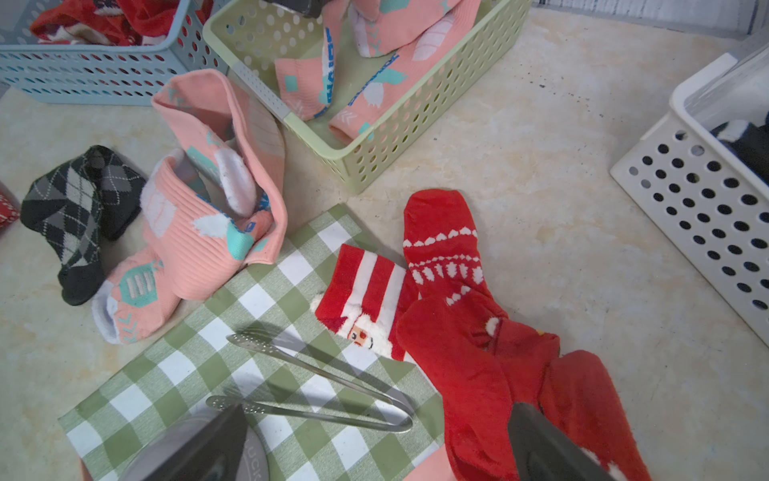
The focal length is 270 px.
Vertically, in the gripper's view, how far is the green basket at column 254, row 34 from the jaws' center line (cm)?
Relative to where the jaws point in the wrist view, the green basket is 15.8 cm up.
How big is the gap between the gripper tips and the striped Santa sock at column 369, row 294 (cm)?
The distance separating the striped Santa sock at column 369, row 294 from the fingertips is 14.8 cm.
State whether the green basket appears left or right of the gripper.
To center on the green basket, the arm must translate left.
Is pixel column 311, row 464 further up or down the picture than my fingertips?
In the picture, pixel column 311, row 464 appears further down.
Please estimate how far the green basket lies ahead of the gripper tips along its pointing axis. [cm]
Moving straight along its axis, the tool tip reaches the level of the green basket after 29.6 cm.
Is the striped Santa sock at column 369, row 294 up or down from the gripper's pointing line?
To aim directly at the striped Santa sock at column 369, row 294, the end effector must shift, in its own frame, down.
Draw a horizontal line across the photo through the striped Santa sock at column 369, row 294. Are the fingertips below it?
Yes.
